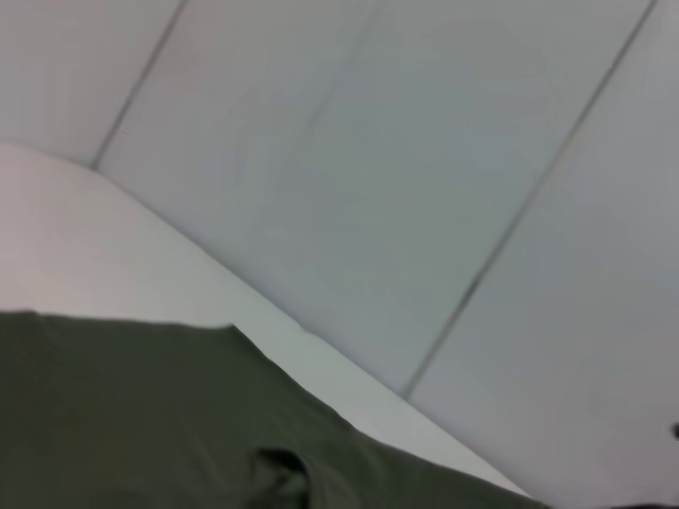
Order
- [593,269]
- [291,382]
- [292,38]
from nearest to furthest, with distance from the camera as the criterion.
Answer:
[291,382] → [593,269] → [292,38]

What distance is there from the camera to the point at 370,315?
1.006 metres

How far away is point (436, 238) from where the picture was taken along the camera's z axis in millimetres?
975

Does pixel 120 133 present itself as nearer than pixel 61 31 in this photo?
No

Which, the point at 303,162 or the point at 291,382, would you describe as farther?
the point at 303,162

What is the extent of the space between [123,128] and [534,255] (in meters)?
0.835

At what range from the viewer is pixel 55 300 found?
23.06 inches

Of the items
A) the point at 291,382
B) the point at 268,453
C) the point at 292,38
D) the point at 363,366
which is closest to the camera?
the point at 268,453

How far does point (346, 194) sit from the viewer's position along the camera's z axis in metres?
1.056

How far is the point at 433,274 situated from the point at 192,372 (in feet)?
1.608

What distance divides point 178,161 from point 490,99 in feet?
1.926

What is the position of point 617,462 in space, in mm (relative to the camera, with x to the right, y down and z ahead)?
(363, 260, 829)

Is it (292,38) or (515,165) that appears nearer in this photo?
(515,165)

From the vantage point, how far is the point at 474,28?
99.5 centimetres

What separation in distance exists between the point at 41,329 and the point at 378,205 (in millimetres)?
615

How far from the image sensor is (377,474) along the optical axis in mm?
551

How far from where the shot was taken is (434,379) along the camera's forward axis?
3.106 ft

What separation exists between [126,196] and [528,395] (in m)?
0.805

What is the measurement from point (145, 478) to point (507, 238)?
66.3 cm

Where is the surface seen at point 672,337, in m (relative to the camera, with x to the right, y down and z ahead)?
(0.426, 0.099, 0.818)

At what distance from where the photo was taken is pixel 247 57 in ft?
3.885

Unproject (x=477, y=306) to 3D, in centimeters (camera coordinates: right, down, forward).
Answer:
(21.0, 7.0, 93.2)

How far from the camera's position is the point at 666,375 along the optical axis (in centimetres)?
81.6
